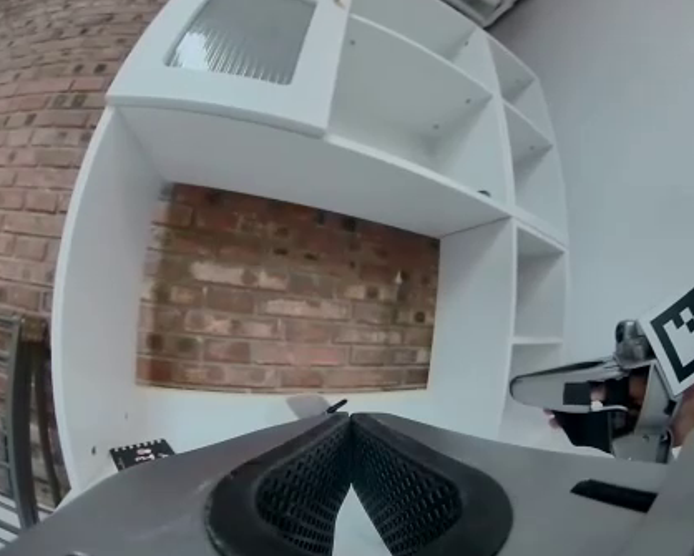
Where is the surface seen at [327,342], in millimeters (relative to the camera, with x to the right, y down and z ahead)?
(-49, 166, 628)

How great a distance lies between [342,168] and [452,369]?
0.50m

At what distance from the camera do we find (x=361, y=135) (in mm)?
618

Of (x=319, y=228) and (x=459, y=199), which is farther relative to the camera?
(x=319, y=228)

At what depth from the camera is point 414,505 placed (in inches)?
2.36

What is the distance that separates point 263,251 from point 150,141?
331 millimetres

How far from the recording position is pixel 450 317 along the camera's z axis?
59.3 centimetres

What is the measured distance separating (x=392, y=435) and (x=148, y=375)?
2.042 ft

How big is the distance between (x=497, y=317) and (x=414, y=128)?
0.57 metres

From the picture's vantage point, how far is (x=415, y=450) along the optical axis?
0.227ft

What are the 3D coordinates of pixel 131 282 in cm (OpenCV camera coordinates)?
(-39.1, 0.5, 37.4)

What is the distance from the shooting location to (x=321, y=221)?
64.2cm

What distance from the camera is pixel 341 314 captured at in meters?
0.65

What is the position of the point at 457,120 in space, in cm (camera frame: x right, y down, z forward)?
(30.5, -44.0, 60.6)

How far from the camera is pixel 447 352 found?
1.919 ft

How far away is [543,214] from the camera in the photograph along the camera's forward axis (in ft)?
2.08

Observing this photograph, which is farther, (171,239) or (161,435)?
(171,239)

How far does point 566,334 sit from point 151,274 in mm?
1044

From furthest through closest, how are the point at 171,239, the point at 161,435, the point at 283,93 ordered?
the point at 171,239 → the point at 161,435 → the point at 283,93

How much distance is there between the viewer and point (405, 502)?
0.208ft

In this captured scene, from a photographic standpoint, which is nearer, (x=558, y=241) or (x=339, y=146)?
(x=339, y=146)

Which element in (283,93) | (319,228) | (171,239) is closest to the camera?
(283,93)

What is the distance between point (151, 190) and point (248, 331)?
36.6cm
